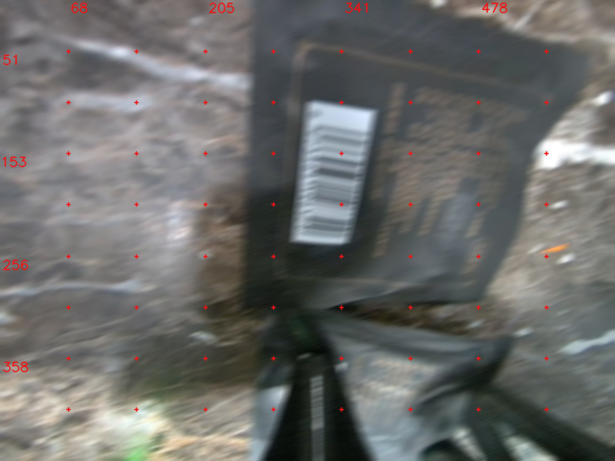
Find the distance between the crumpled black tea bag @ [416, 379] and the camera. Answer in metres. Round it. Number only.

0.10

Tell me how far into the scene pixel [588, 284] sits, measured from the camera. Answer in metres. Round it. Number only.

0.10

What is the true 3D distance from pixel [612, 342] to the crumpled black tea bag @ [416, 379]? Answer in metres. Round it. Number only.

0.10

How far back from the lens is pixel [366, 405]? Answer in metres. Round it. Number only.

0.11

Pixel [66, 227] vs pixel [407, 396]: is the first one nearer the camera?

Yes

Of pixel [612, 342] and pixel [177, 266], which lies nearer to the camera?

pixel [177, 266]

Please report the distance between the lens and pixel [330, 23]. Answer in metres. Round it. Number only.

0.05

